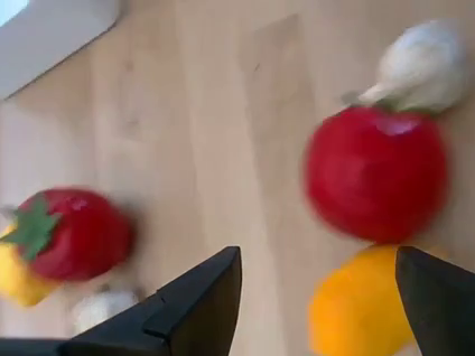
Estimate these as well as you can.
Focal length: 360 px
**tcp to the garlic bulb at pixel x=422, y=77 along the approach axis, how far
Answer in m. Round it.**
That'd be 0.08 metres.

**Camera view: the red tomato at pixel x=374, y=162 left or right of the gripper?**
Hmm, right.

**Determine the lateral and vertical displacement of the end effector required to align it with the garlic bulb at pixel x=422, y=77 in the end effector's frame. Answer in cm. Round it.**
Shift 5 centimetres right and 5 centimetres up.

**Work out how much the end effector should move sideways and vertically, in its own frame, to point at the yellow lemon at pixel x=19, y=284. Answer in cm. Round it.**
Move 20 centimetres left and 9 centimetres down.

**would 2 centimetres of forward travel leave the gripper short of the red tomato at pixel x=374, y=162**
Yes

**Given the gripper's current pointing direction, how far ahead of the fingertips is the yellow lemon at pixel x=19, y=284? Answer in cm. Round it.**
Approx. 12 centimetres.

